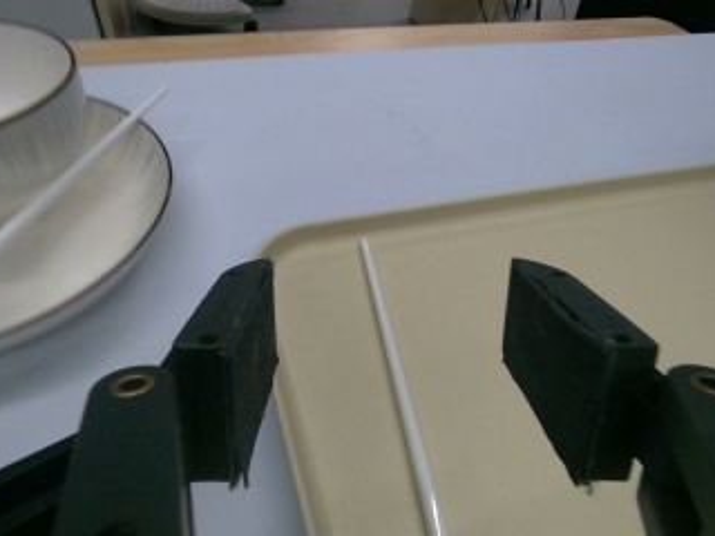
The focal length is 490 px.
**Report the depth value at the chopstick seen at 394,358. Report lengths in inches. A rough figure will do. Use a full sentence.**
From the lens, the chopstick seen at 394,358 is about 8 in away.

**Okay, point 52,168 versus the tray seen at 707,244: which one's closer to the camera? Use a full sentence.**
Between point 52,168 and the tray seen at 707,244, the lens is nearest to point 52,168.

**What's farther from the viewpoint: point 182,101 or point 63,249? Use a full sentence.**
Measured from the camera, the farther of point 182,101 and point 63,249 is point 182,101.

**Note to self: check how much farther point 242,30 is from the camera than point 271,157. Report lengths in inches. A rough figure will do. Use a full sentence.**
Point 242,30 sits deeper in the scene than point 271,157, by 57 in.

